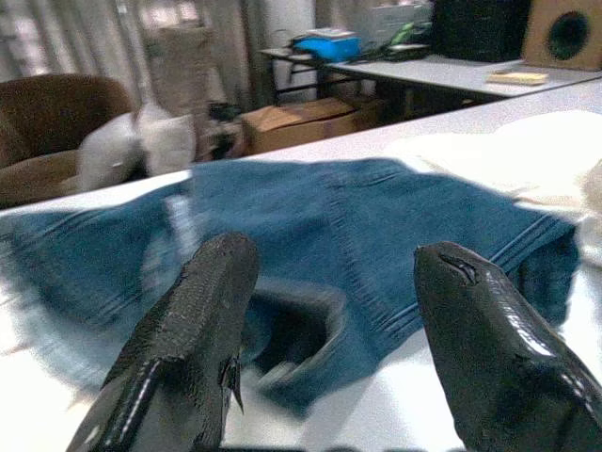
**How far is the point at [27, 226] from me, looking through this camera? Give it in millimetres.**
257 millimetres, roughly.

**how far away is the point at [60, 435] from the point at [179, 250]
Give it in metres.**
It comes to 0.120 metres.

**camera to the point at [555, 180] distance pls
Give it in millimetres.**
Roughly 385 millimetres from the viewpoint.

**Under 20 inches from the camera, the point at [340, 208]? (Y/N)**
Y

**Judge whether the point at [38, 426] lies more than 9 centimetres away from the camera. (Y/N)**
Y

